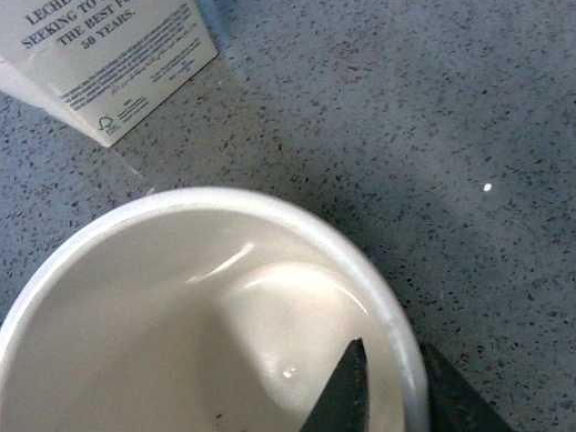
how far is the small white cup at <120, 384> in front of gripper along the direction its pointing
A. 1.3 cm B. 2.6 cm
A
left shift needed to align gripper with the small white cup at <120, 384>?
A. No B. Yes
B
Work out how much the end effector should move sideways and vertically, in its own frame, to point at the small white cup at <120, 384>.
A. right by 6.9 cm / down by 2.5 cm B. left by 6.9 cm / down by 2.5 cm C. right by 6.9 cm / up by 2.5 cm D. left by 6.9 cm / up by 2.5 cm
B
